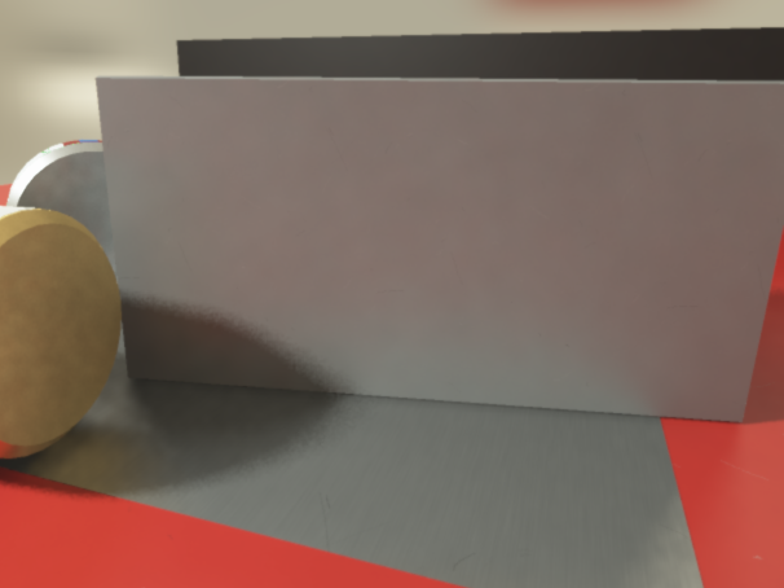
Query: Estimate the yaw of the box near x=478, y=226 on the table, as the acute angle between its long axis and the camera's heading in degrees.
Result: 85 degrees.
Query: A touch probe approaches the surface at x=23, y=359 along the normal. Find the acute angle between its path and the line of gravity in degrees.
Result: 90 degrees.
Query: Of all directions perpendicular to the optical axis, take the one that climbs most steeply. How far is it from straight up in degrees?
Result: 17 degrees.
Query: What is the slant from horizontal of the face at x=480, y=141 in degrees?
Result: 90 degrees.
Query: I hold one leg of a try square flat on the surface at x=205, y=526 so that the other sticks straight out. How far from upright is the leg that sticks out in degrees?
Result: 2 degrees.
